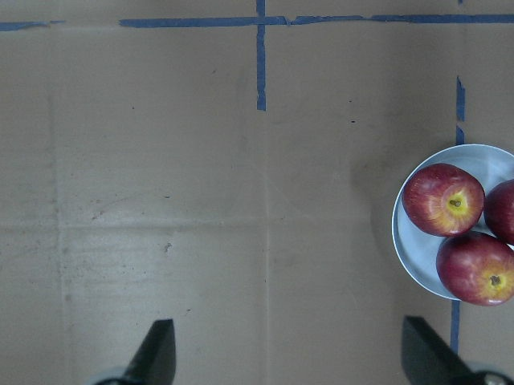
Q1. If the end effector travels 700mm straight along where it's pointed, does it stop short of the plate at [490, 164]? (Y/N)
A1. N

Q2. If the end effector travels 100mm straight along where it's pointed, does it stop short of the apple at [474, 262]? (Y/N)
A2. Y

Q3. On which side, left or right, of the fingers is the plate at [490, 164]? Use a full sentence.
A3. In this image, the plate at [490, 164] sits on the gripper's right.

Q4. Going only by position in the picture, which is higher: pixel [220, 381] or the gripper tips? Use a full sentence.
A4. In the picture, the gripper tips appear higher than pixel [220, 381].

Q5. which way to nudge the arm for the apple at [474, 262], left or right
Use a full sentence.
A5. Relative to the gripper, the apple at [474, 262] is on the right.

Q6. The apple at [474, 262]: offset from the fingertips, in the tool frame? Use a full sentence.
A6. In the gripper frame, the offset from the fingertips to the apple at [474, 262] is 214mm to the right, 39mm down and 231mm forward.

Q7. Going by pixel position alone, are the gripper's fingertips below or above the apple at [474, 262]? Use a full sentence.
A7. The gripper's fingertips appear below the apple at [474, 262] in the image.

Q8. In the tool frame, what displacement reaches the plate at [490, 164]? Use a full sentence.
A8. The TCP reaches the plate at [490, 164] after a tool-frame translation of 258mm to the right, 64mm up and 287mm forward.

